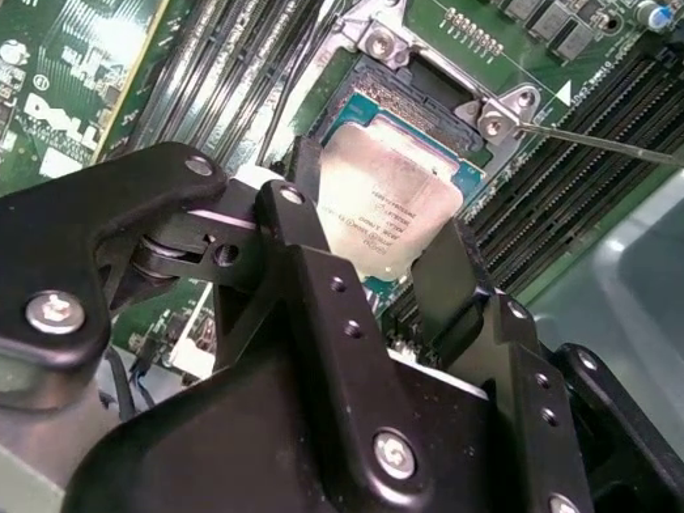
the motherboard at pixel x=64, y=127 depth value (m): 0.181
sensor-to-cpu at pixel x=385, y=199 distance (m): 0.153
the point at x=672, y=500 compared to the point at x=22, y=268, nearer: point at x=22, y=268
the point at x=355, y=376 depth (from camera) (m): 0.073
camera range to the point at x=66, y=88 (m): 0.173
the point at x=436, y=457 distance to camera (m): 0.077
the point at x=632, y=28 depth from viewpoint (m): 0.159
